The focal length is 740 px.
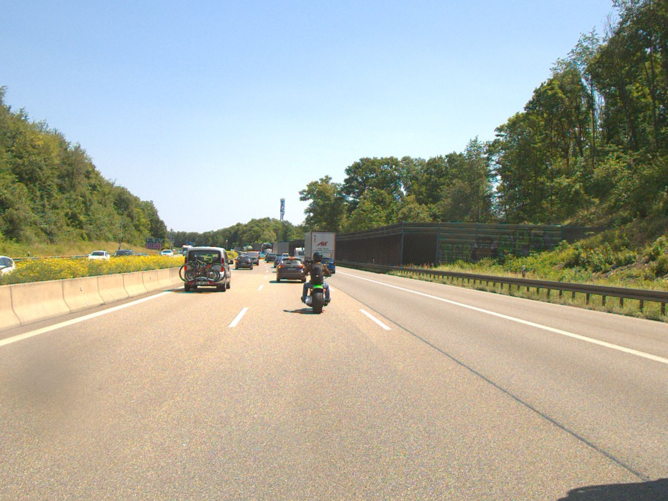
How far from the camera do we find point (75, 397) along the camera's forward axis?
26.6ft

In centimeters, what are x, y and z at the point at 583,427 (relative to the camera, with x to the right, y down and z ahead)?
(235, 159, 703)

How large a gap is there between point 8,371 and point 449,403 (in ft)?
19.1

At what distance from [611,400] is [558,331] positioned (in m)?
8.21

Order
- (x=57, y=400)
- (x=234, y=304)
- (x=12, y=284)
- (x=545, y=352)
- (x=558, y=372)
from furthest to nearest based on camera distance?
(x=234, y=304) → (x=12, y=284) → (x=545, y=352) → (x=558, y=372) → (x=57, y=400)

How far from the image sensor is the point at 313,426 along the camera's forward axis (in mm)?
6736

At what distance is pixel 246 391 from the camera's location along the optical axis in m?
8.51

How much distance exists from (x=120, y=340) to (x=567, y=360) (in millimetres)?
7734

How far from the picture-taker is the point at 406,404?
7.92m

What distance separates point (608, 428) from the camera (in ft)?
22.9

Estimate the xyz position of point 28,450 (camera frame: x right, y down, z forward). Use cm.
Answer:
(-242, 151, 578)

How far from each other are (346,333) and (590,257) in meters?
39.8

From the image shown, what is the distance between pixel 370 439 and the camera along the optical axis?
6351 mm

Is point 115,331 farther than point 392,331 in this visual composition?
No

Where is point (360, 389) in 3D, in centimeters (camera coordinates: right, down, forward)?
(31, 157, 882)

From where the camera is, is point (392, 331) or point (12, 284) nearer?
point (392, 331)

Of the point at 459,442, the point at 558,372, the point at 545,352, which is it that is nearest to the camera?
the point at 459,442

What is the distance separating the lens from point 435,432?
6676mm

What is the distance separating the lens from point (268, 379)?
9.32 meters

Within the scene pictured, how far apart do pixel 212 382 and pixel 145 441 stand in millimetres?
2952

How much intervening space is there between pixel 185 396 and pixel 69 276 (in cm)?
1287

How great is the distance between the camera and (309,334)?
15033 millimetres
